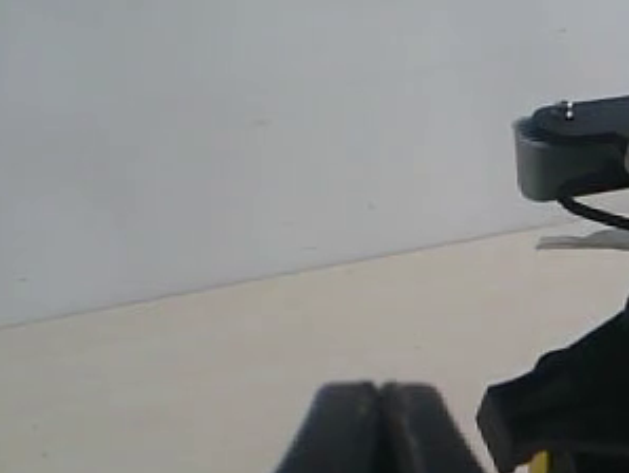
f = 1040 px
The surface at 199,60 has a depth from the camera of 69.5 centimeters.
The straight-line distance between the surface at 345,144 and the surface at 378,26 is 9.0 centimeters.
The surface at 345,144 sits 75.1 centimeters from the camera.
The surface at 463,134 is at a depth of 77.4 centimeters.
Looking through the camera, the surface at 134,96 is about 69.4 centimeters away.
Measured from the camera, the surface at 28,336 is 73.0 centimeters away.
The surface at 81,455 sits 61.6 centimeters from the camera.
